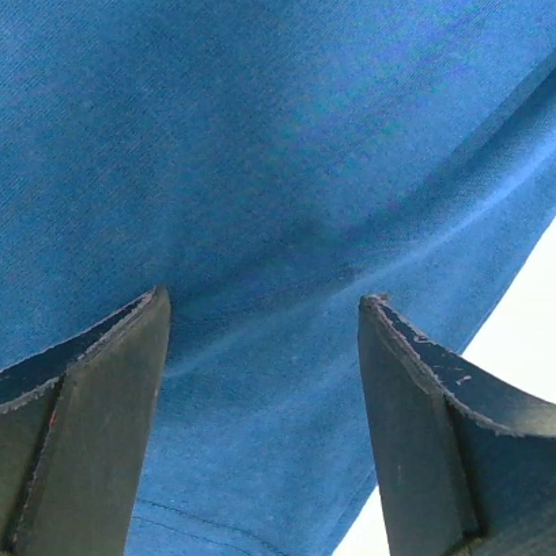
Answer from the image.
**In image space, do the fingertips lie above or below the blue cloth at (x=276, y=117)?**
In the frame, the fingertips are below the blue cloth at (x=276, y=117).

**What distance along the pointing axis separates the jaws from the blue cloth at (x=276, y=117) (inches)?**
That'd be 1.5 inches.

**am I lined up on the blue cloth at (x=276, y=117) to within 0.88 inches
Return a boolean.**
False

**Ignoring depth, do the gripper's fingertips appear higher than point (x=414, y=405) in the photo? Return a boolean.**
True.

